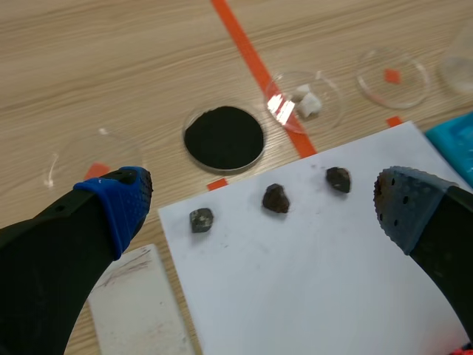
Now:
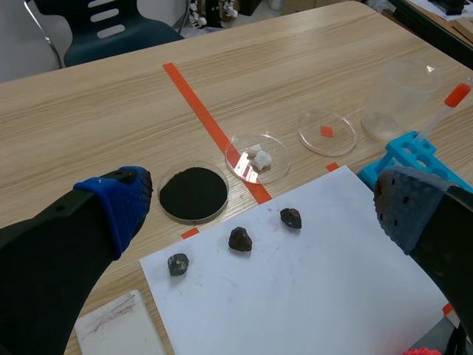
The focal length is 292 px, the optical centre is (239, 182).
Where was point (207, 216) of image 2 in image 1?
[238, 167]
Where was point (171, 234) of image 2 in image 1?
[196, 184]
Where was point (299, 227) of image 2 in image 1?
[347, 191]
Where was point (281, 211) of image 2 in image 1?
[328, 170]
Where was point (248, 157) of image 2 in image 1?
[293, 100]
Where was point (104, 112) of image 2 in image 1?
[125, 28]
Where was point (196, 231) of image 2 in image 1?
[225, 182]
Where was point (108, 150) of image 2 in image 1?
[127, 76]
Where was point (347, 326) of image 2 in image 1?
[392, 313]
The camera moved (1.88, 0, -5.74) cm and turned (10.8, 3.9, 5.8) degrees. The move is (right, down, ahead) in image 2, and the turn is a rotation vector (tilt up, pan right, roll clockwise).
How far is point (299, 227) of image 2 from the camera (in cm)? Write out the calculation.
Match in image 1: (347, 191)
Lens distortion: small
Without the rotation = (347, 191) rotated by (-10.8, -3.9, -5.8) degrees = (330, 236)
Disparity in x = 330 − 299 = 31 px
Pixels from centre = 330 − 239 = 91 px
Depth = (focal length × move right − pixels from centre × move ahead) / disparity = (292 × 1.88 − 91 × (-5.74)) / 31 = (548.96 − (-522.34)) / 31 = 1071.3 / 31 = 34.6 cm
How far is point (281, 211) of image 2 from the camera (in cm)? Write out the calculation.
Match in image 1: (328, 170)
Lens distortion: small
Without the rotation = (328, 170) rotated by (-10.8, -3.9, -5.8) degrees = (308, 217)
Disparity in x = 308 − 281 = 27 px
Pixels from centre = 308 − 239 = 69 px
Depth = (focal length × move right − pixels from centre × move ahead) / disparity = (292 × 1.88 − 69 × (-5.74)) / 27 = (548.96 − (-396.06)) / 27 = 945.02 / 27 = 35.0 cm
